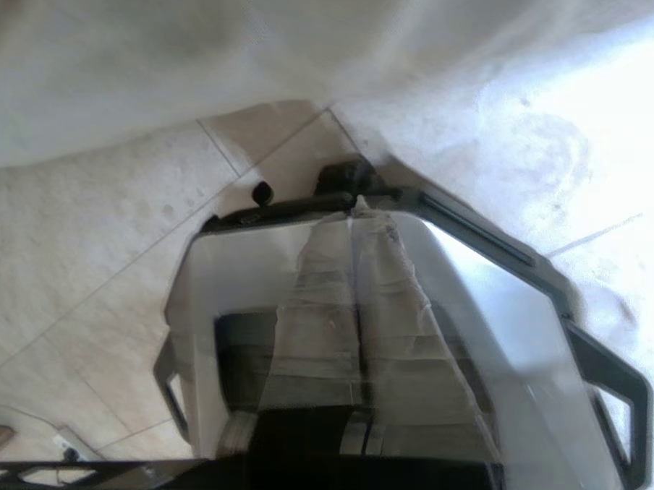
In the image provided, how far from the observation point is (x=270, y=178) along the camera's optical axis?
69.7 centimetres

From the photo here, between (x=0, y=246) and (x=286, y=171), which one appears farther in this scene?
(x=0, y=246)

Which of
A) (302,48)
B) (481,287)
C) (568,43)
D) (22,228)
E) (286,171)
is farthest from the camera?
(22,228)

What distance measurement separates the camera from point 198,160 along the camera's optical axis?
2.381 feet

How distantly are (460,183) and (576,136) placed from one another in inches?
5.53

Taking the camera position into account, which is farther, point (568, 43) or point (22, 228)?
point (22, 228)

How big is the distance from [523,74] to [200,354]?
0.508 m

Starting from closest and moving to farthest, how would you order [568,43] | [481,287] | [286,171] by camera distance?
[481,287]
[568,43]
[286,171]

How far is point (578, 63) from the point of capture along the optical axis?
51.3cm

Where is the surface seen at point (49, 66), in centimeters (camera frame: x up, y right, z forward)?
(6.7, -10.4, 16.9)

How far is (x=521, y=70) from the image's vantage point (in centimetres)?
53.3

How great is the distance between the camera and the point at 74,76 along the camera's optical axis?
0.169 metres

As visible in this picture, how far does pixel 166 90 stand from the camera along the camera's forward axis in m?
0.168

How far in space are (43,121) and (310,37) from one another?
0.121 meters

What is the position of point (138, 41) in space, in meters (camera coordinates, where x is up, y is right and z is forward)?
(0.070, -0.065, 0.157)

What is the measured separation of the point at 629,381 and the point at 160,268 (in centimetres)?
74.0

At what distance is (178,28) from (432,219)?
29.0 centimetres

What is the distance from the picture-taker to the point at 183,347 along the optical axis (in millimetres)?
589

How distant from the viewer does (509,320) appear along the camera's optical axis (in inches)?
16.43

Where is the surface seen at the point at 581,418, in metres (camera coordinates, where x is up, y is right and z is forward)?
(-0.165, 0.241, 0.441)

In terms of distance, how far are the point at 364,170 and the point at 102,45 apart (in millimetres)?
440

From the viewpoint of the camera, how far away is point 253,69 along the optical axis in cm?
15.6

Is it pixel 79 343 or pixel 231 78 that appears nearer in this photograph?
pixel 231 78
